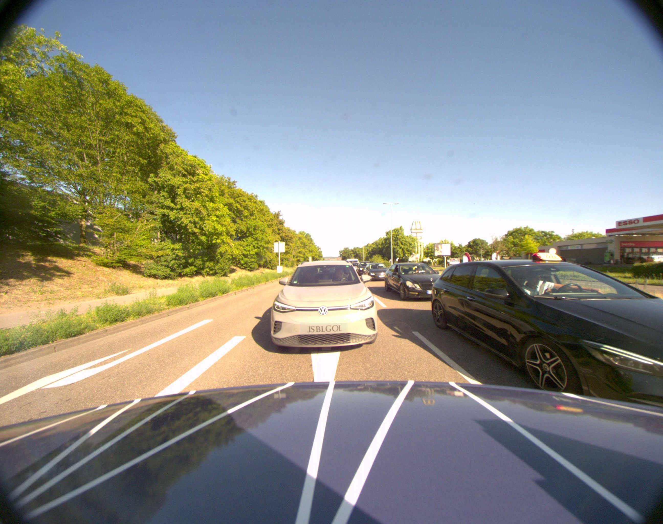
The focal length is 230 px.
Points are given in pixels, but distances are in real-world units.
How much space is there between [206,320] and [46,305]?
604cm

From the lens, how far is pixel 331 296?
435 cm

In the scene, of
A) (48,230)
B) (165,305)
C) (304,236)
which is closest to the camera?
(165,305)

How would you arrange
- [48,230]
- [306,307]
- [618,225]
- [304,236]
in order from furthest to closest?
[304,236]
[618,225]
[48,230]
[306,307]

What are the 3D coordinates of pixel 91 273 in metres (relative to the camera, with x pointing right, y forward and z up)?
(-12.22, 11.78, -0.45)

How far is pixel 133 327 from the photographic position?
6.32 m

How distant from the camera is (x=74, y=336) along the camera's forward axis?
494 cm

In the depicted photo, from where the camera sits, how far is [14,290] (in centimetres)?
833

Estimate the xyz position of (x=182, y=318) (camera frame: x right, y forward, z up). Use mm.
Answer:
(-5026, 7766, -1804)

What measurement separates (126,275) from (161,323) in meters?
8.79

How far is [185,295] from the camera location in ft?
29.4

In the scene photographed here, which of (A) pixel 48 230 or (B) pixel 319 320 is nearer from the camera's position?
(B) pixel 319 320

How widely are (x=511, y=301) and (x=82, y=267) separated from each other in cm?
1767

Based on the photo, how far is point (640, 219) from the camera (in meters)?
26.4

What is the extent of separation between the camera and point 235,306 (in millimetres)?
9764

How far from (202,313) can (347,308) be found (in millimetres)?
7140

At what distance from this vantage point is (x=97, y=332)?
562 centimetres

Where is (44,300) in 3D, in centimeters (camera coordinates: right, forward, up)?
(-1039, 838, -128)

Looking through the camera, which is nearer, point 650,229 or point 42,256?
point 42,256

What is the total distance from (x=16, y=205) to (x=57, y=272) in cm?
296

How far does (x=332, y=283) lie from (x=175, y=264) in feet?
46.9

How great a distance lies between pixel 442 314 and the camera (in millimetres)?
5109

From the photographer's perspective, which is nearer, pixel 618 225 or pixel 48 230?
pixel 48 230
